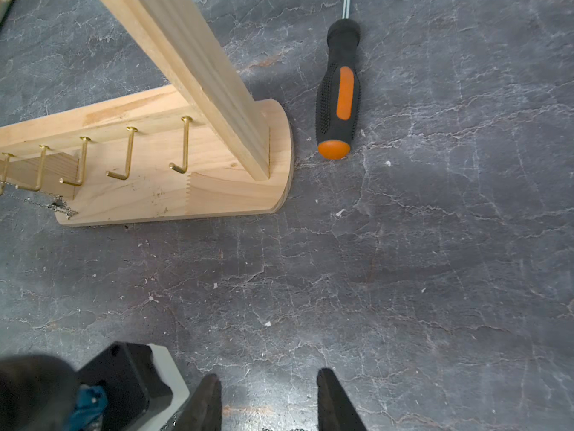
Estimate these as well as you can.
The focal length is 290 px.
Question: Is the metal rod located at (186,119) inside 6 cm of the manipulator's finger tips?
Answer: no

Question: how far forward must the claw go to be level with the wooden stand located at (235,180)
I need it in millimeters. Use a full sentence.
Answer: Looking down the gripper's axis, the fingertips are behind the wooden stand located at (235,180) by 168 mm.

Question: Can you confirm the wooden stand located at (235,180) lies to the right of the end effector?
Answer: no

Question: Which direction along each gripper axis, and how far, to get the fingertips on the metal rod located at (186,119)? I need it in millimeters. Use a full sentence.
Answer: The hand-frame displacement from the fingertips to the metal rod located at (186,119) is 49 mm left, 69 mm up and 118 mm forward.

